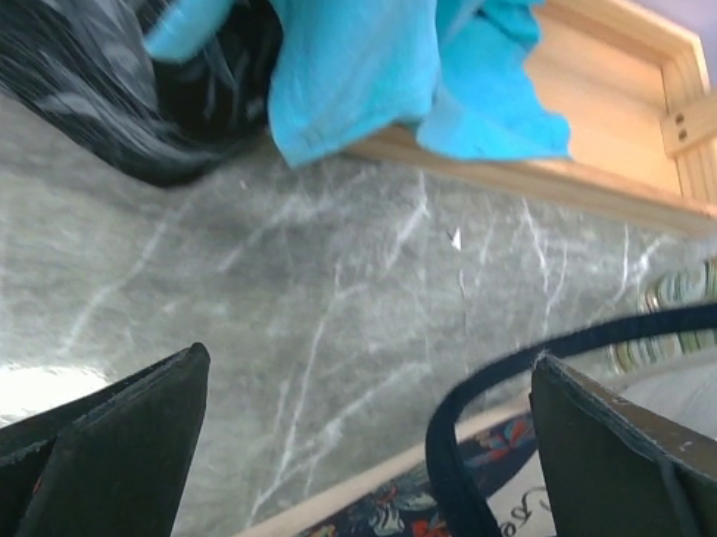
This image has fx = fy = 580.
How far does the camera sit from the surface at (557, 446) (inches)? 4.7in
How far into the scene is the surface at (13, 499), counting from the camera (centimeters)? 7.5cm
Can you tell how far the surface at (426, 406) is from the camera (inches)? 16.6in
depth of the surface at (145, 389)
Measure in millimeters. 115mm
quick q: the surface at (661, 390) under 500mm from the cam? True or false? True
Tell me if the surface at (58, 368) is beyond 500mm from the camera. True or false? False
